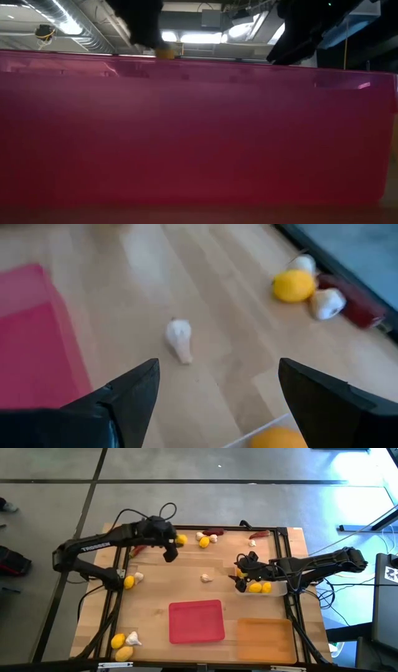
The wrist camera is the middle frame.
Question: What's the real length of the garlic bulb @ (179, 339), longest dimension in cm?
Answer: Approximately 5.9 cm.

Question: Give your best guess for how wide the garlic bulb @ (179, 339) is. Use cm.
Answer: Approximately 3.2 cm.

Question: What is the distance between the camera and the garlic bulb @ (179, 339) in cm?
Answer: Approximately 28.4 cm.

